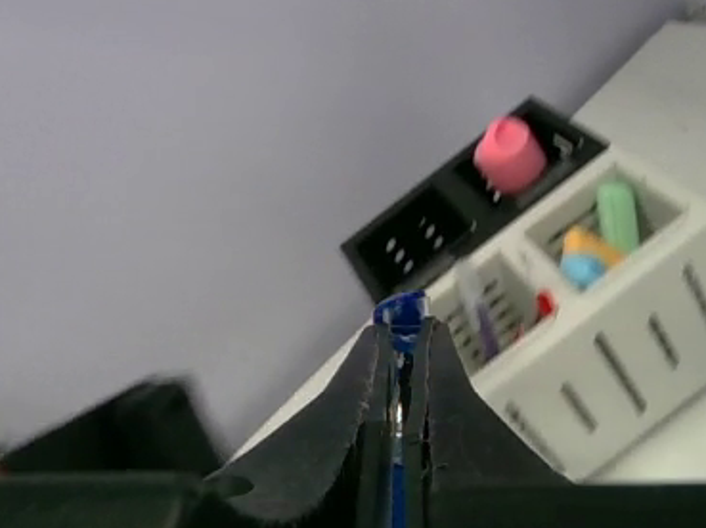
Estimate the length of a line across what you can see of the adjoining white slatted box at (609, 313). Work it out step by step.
Actual size ≈ 15.0 cm
Edges: (534, 209), (678, 407)
Size in the image = √((678 − 534)² + (407 − 209)²) = 245 px
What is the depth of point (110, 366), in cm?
61.8
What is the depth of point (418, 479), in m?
0.075
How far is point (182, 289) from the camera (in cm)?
63.1
